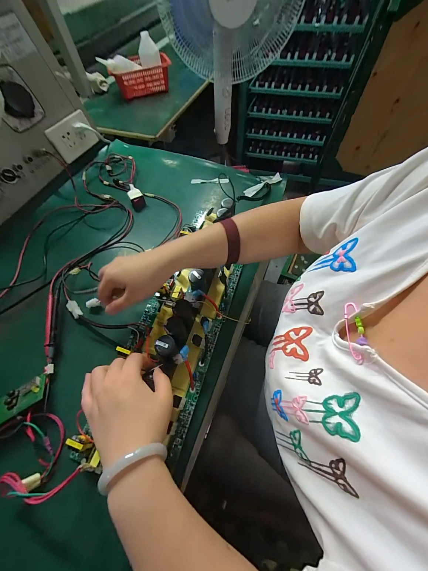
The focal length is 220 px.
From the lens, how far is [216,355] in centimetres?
36.6

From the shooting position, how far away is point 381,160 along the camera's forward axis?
79.6 centimetres

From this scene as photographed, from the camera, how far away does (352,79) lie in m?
0.70

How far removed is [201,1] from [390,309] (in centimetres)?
66.3

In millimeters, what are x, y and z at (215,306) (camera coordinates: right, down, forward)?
(2, 37, 385)

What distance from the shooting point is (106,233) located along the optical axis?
0.50m

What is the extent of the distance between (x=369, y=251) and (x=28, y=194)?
642mm

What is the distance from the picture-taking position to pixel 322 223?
303 mm

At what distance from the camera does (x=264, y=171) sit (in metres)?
1.34

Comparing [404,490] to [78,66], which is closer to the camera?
[404,490]

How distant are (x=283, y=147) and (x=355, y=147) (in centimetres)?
56.3

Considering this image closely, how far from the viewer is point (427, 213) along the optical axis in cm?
20.0

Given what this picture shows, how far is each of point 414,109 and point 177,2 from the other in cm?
69.8

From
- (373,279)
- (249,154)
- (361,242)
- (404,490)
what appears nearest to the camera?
(404,490)

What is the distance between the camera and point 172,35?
2.063 ft

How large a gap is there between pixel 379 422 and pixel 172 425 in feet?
0.81

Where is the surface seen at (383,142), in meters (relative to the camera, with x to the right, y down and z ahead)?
(0.567, -0.477, 0.747)

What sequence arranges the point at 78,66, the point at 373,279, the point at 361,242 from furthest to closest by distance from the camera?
the point at 78,66 > the point at 361,242 > the point at 373,279

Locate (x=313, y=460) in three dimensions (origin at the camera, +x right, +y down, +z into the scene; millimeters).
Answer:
(92, 162, 207)

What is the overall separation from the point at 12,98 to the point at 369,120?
3.067 ft

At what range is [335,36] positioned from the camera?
2.909 feet

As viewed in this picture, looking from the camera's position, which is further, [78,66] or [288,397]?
[78,66]
